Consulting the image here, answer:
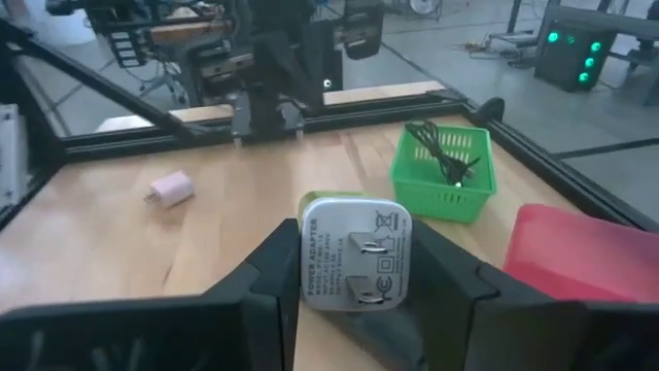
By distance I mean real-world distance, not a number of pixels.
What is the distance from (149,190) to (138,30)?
1547mm

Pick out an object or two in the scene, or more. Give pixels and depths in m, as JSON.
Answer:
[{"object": "white-and-green charger", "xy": [354, 253], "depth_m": 0.092}]

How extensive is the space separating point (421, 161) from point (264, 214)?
24.2 cm

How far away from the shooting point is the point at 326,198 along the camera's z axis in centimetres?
9.4

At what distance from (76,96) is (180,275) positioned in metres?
3.279

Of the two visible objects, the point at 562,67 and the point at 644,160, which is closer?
the point at 644,160

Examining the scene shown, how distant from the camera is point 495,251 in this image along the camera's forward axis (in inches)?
14.00

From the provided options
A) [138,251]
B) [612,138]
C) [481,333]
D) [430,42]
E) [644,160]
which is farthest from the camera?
[430,42]

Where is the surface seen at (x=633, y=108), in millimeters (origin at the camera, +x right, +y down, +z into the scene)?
(2339, -574, 2523)

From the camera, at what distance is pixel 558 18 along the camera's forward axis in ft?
9.735

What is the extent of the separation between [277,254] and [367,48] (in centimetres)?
31.5

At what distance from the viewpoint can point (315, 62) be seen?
298 mm

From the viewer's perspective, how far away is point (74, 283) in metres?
0.346

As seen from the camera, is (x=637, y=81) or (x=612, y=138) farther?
(x=637, y=81)

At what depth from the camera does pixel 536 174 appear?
460 millimetres

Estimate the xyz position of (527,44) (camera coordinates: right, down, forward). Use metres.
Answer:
(2.172, -1.513, 3.591)

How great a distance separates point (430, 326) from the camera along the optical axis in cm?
8.0

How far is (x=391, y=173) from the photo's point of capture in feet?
1.258
